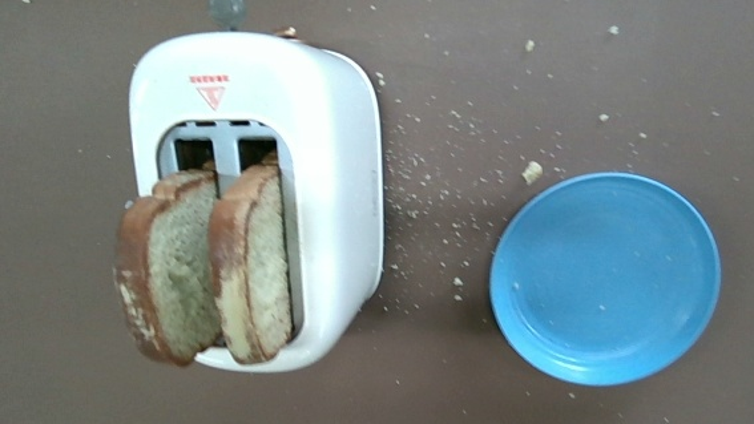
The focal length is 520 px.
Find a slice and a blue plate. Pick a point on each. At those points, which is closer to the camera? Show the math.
Slice: at (164, 282), depth ≈ 28.3 cm
Blue plate: at (607, 269), depth ≈ 46.7 cm
Comparison: 28.3 < 46.7
Closer to the camera: slice
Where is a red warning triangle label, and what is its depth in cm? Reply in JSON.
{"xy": [210, 95], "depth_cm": 30.3}
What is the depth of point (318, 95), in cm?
31.0
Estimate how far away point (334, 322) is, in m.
0.351
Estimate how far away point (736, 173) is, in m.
0.438
